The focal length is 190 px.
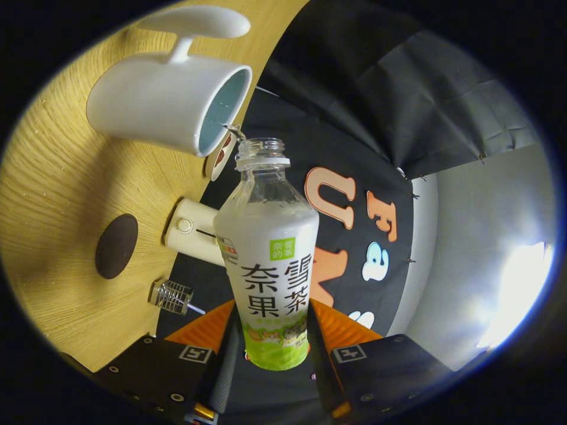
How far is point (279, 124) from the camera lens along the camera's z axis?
0.883 meters

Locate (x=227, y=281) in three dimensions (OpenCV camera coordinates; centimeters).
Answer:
(-18.7, 26.5, 58.9)

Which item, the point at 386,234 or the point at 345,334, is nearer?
the point at 345,334

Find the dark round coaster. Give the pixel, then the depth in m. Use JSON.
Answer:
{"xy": [117, 246], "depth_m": 0.158}

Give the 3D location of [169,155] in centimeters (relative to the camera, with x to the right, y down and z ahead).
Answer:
(-15.3, -9.0, 21.9)

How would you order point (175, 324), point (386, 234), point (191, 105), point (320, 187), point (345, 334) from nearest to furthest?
1. point (191, 105)
2. point (345, 334)
3. point (175, 324)
4. point (320, 187)
5. point (386, 234)

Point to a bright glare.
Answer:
[517,290]

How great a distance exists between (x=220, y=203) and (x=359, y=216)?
0.676m

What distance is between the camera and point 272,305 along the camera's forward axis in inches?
3.76

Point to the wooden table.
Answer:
(63, 195)

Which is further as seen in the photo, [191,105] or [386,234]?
[386,234]

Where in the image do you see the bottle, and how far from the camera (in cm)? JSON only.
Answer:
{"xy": [270, 248], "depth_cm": 8.4}

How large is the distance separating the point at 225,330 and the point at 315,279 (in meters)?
0.675

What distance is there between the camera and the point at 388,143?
1113 mm

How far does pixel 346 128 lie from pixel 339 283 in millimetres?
1010

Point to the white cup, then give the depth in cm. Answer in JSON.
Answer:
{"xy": [169, 104], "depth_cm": 6.1}

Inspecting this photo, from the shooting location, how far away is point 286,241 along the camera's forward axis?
84 millimetres

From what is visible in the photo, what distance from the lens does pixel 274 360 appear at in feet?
0.344

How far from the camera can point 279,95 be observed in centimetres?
90.0

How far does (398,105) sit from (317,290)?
3.885ft

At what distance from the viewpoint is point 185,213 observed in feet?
1.084

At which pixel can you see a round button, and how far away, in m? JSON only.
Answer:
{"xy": [183, 224], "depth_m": 0.322}

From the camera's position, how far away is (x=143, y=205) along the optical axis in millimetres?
204
